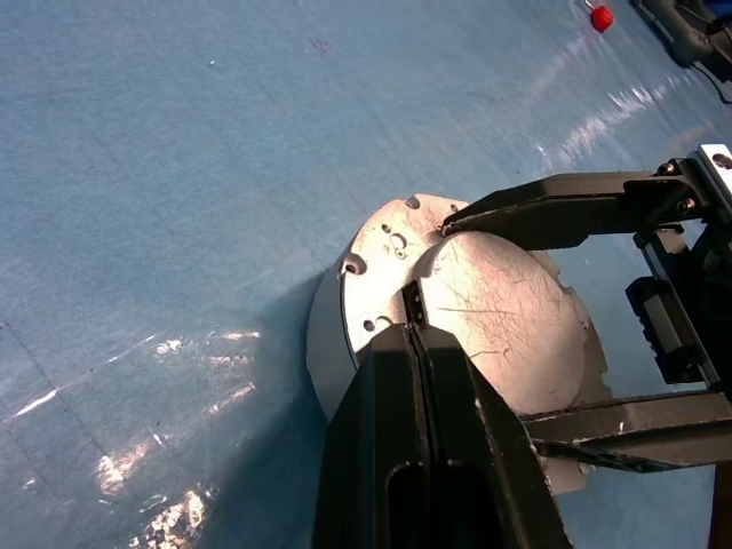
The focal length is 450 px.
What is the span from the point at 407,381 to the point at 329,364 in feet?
0.14

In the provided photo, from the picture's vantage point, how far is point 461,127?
0.788 ft

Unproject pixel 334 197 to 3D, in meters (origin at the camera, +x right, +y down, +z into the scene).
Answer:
(-0.012, -0.031, 0.172)

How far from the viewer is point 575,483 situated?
0.375 ft

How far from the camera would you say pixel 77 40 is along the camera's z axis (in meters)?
0.15

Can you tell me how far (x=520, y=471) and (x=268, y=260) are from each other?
10.5 centimetres

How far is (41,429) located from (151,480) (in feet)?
0.09

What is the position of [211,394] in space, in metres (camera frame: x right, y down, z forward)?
(-0.041, 0.031, 0.119)

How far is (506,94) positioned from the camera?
0.28 metres

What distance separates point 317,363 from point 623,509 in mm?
142

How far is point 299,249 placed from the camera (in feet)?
0.50

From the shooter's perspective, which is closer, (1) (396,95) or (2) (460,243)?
(2) (460,243)

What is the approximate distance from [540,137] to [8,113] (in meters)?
0.27

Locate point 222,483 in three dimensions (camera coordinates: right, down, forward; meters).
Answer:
(-0.036, 0.051, 0.111)

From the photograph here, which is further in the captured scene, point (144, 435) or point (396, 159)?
point (396, 159)

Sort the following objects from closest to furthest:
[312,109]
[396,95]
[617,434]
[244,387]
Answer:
1. [617,434]
2. [244,387]
3. [312,109]
4. [396,95]

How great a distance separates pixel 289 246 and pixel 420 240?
4.9cm

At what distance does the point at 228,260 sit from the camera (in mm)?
139

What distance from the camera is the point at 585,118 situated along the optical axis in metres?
0.33

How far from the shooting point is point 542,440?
0.322 ft

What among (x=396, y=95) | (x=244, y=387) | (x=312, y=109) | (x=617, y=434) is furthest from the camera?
(x=396, y=95)

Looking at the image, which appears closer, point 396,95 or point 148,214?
point 148,214

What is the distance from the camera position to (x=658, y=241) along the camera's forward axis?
0.483ft
